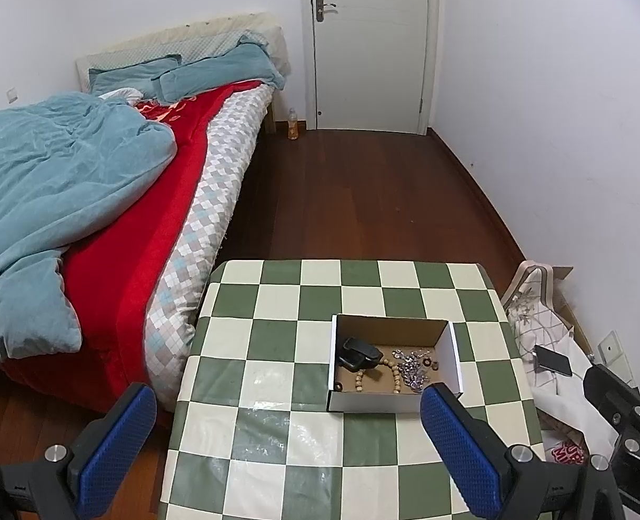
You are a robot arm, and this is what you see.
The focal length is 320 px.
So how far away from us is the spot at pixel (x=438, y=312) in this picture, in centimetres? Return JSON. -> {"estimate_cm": 55.6}
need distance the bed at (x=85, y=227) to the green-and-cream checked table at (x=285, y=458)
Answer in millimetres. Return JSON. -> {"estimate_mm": 617}
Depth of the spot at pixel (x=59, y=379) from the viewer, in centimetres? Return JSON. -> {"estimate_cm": 51.9}
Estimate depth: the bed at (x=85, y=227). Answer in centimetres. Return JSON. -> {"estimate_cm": 57.1}
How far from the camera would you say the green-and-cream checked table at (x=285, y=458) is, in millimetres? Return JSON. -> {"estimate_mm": 367}
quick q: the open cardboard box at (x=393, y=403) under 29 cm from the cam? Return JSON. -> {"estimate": false}
